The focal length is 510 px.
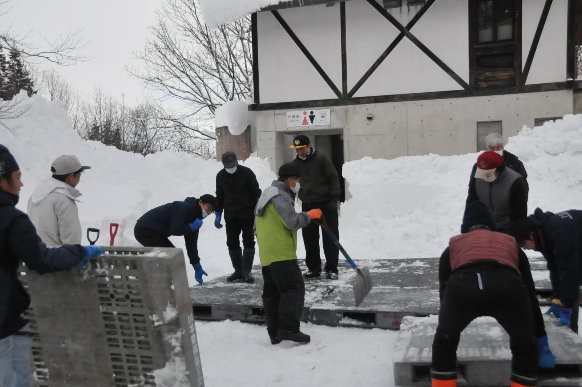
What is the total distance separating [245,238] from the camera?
6305 mm

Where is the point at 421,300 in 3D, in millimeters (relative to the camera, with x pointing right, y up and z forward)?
(1246, -1018, 4848)

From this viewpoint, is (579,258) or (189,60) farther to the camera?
(189,60)

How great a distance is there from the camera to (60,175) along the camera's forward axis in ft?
11.8

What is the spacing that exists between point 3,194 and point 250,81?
22.2 meters

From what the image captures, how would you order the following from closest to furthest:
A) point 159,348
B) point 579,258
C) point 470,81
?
point 159,348 < point 579,258 < point 470,81

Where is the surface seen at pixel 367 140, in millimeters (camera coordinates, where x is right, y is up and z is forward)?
(1876, 1295, 12484)

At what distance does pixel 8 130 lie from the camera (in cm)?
1153

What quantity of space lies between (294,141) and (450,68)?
711cm

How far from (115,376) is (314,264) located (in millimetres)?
3887

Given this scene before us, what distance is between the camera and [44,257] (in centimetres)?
242

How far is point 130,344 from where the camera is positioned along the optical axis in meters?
2.67

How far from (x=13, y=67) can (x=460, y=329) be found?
1702 cm

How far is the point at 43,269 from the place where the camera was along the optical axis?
2436mm

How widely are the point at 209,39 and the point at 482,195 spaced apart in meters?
21.2

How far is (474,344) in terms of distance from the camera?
340 cm

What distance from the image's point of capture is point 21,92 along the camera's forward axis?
1277 centimetres

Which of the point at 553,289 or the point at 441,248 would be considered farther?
the point at 441,248

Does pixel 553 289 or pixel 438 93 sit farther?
pixel 438 93

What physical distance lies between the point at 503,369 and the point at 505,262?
2.48 ft

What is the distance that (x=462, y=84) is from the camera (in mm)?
11805

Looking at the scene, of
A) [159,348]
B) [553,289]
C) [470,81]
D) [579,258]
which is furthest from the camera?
[470,81]

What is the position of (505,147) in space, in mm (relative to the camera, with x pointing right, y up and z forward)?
(4614, 990, 10875)
